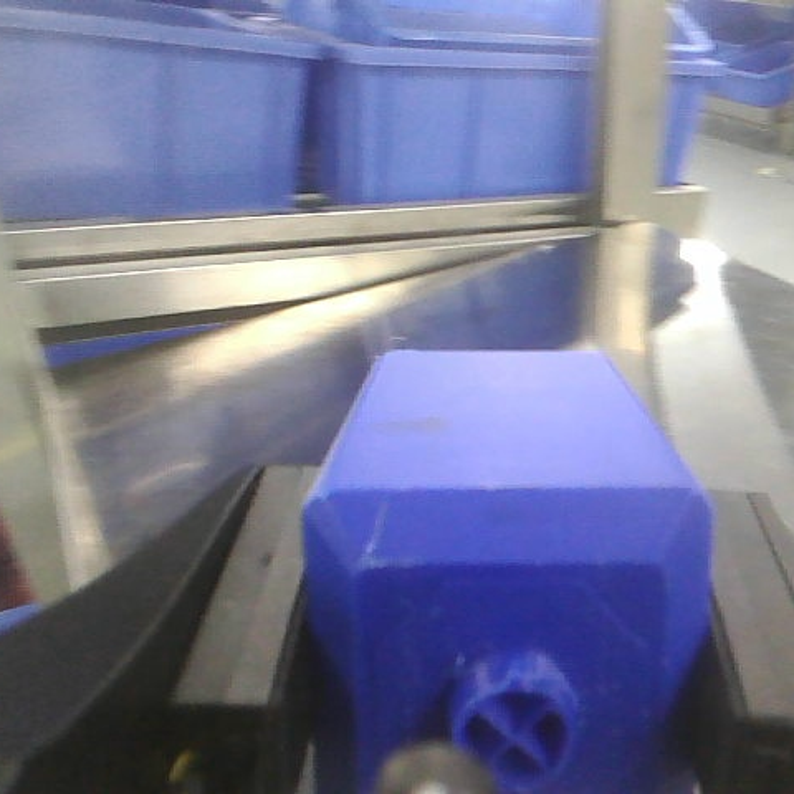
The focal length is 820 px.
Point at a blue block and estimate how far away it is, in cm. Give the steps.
Position in the image: (508, 528)
Opposite edges: (307, 570), (708, 574)
Span in pixels = √((708 − 307)² + (574 − 570)²) = 401 px
True span ≈ 4.1 cm
Depth = focal length × true span ÷ span in pixels = 820 × 4.1 ÷ 401 = 8.4 cm
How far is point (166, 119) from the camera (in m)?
0.716
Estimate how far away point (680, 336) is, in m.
0.671
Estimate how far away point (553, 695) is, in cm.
7.9
